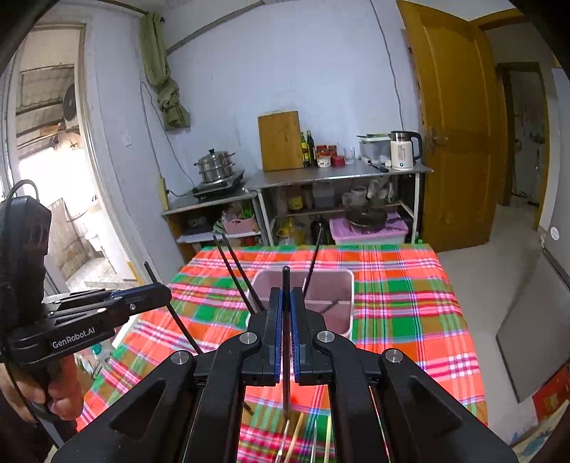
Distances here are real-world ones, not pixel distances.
<question>I'd like to know the distance between pixel (426, 220) and pixel (331, 59). Roughly is fine.</question>
<answer>I get 139 cm.</answer>
<question>Would you say pixel (331, 59) sits under 220 cm away from the camera? Return a boolean.</question>
<answer>true</answer>
<question>Does the gap between the lens and pixel (324, 409) exceed 10 cm? Return a boolean.</question>
<answer>true</answer>
<question>Tell me which of pixel (464, 256) and pixel (438, 308) sits nearer to the lens.</question>
<answer>I'd say pixel (438, 308).</answer>
<question>What's the front-to-back distance from pixel (451, 161) to pixel (434, 213), relative to the camera? Roughly is fine.</question>
<answer>21 cm more distance.</answer>
<question>What's the depth to pixel (426, 220)? Roughly is fine.</question>
<answer>Looks like 135 cm.</answer>
